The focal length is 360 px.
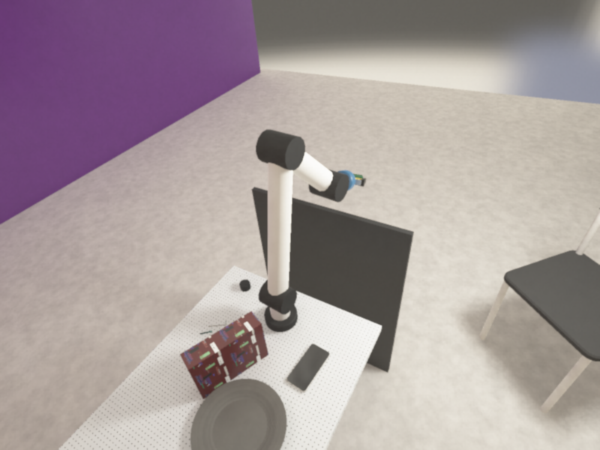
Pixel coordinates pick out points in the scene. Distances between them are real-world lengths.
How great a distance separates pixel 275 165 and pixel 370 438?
4.124ft

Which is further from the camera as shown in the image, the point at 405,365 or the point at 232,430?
the point at 405,365

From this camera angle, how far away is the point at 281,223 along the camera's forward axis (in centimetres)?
97.5

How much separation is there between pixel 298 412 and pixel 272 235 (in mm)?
495

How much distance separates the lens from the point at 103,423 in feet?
3.263

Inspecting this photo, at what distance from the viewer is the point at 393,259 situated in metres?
1.255

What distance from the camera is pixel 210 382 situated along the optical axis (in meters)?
1.007

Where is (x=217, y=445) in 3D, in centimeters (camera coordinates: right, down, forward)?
(-21.6, 57.6, 92.7)

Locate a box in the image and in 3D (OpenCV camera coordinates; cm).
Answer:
(226, 354), at (-20.5, 36.0, 98.8)

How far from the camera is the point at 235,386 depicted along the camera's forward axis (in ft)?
3.397

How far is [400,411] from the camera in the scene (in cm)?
156.6

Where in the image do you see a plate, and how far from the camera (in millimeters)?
(240, 418), 976 millimeters

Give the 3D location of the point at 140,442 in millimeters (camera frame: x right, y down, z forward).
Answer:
(-426, 581, 951)

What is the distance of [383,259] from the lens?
4.198 feet

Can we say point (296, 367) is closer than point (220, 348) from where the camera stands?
No

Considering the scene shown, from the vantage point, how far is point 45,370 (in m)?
1.837

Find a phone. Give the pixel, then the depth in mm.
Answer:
(308, 367), 1072 mm

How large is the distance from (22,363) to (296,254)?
5.291 feet

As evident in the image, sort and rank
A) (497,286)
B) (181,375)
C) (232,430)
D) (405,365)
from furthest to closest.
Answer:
(497,286) → (405,365) → (181,375) → (232,430)

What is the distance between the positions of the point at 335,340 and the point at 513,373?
107.1 centimetres
